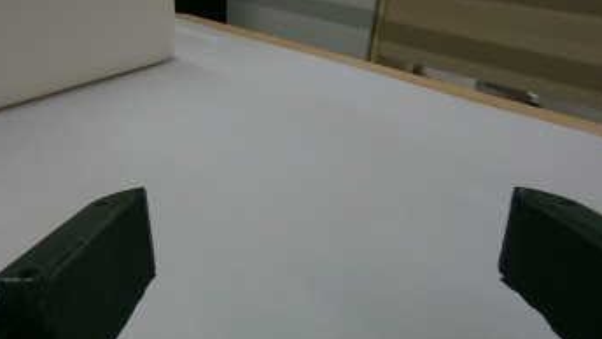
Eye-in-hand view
The spot at (x=370, y=324) sits 0.173 m from the camera.
The estimated depth of the spot at (x=147, y=137) from the camera is 0.299 m.
Looking through the camera, the spot at (x=553, y=13) is about 1.176 m away.
From the viewpoint of this photo, the spot at (x=251, y=222) is 0.225 m away.
